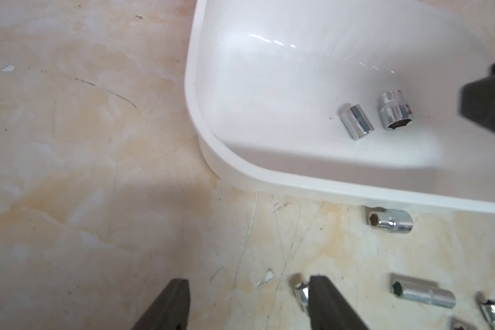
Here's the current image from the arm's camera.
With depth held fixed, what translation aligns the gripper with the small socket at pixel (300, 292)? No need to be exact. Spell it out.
four centimetres right, then six centimetres down
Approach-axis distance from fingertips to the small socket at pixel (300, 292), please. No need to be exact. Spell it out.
four centimetres
